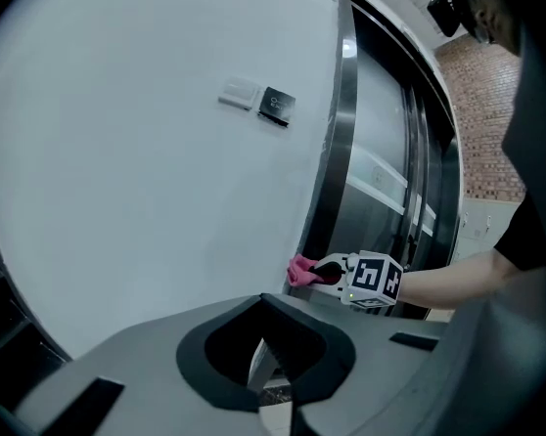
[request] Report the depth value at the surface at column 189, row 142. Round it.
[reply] Around 0.28 m.
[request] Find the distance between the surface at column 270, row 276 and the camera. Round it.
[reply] Around 0.38 m.
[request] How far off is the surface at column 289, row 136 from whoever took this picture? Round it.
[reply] Around 0.35 m.
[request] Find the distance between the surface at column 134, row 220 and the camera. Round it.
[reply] Around 0.26 m.
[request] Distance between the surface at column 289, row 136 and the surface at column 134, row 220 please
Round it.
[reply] Around 0.43 m.
